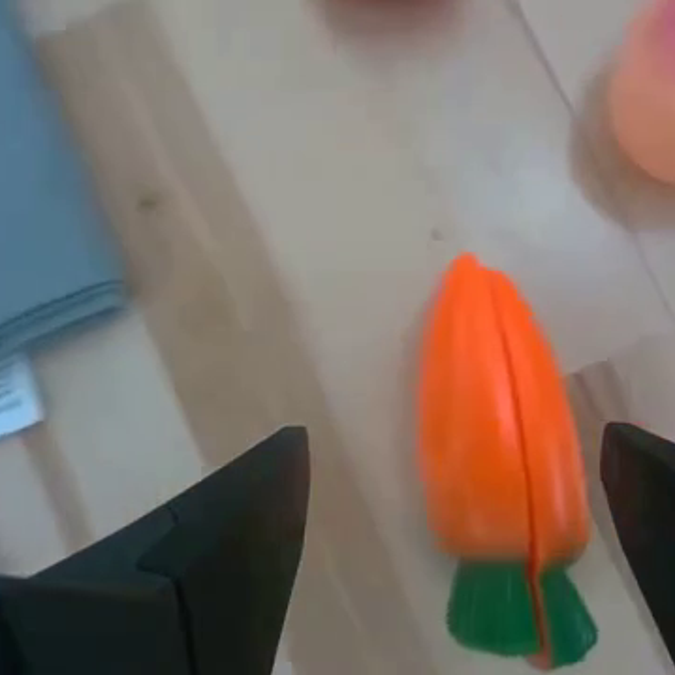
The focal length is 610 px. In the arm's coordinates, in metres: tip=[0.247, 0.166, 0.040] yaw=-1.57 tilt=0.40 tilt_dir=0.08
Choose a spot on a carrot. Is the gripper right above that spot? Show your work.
Carrot: pixel (506, 461)
Spot straight below the gripper: (450, 431)
Gap right in the picture: about 0.012 m
Gap up in the picture: about -0.006 m
Picture right, in the arm's axes = (cos(yaw), sin(yaw)) = (cos(-1.57), sin(-1.57)) = (0.001, -1.000)
Picture up, in the arm's axes = (-sin(yaw), cos(yaw)) = (1.000, 0.001)
Move = gap right * picture right + gap up * picture up = 0.012 * (0.001, -1.000) + (-0.006) * (1.000, 0.001) = (-0.006, -0.012) m
Target = tip + move = (0.247, 0.166) + (-0.006, -0.012) = (0.241, 0.154) m
Distance to move = sqrt((-0.006)^2 + (-0.012)^2) = 0.013 m
Lined up (within 0.02 m)? 0.013 < 0.02, so yes
